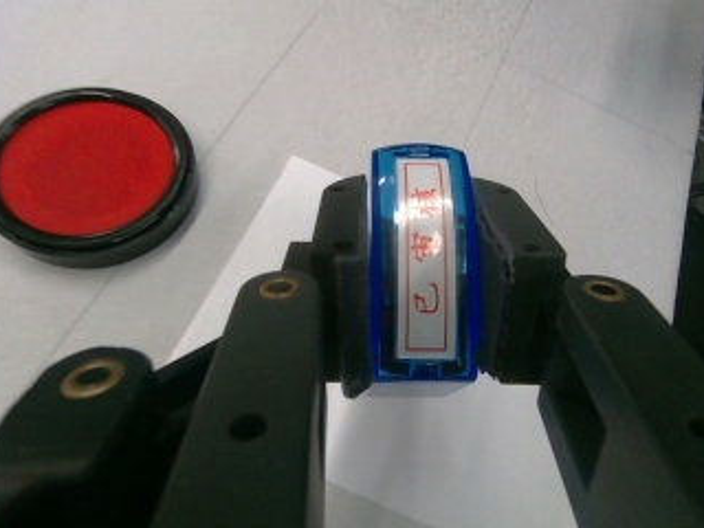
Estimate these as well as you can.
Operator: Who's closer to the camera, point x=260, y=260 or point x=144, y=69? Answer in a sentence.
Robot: Of point x=260, y=260 and point x=144, y=69, the shallower in depth is point x=260, y=260.
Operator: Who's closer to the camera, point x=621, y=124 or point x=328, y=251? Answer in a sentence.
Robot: Of point x=621, y=124 and point x=328, y=251, the shallower in depth is point x=328, y=251.
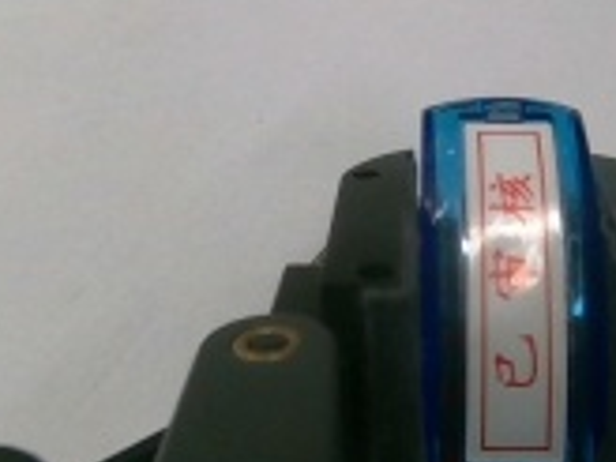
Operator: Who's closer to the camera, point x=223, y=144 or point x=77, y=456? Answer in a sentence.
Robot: Of point x=223, y=144 and point x=77, y=456, the shallower in depth is point x=77, y=456.
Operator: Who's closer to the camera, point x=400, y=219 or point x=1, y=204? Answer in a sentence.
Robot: Of point x=400, y=219 and point x=1, y=204, the shallower in depth is point x=400, y=219.
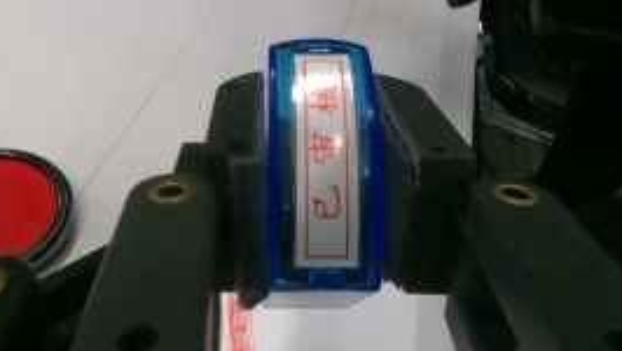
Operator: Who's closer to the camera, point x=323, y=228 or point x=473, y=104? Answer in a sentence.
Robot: Of point x=323, y=228 and point x=473, y=104, the shallower in depth is point x=323, y=228.
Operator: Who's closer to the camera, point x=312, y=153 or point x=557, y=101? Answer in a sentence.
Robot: Of point x=312, y=153 and point x=557, y=101, the shallower in depth is point x=312, y=153.
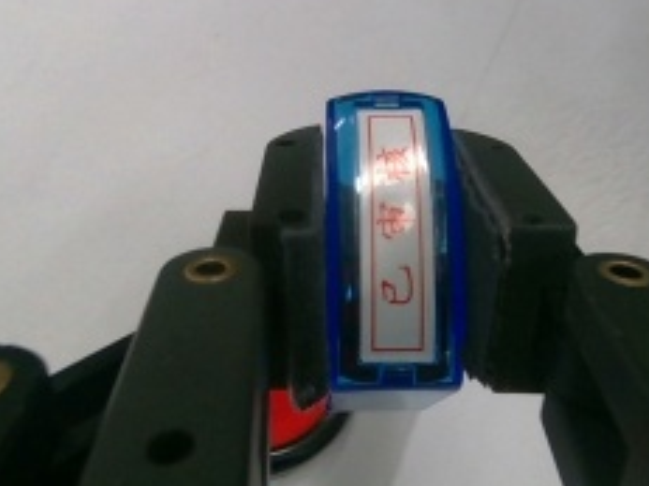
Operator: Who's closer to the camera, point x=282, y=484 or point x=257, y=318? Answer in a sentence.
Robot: Of point x=282, y=484 and point x=257, y=318, the shallower in depth is point x=257, y=318.
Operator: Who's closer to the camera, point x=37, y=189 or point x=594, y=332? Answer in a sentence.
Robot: Of point x=37, y=189 and point x=594, y=332, the shallower in depth is point x=594, y=332.
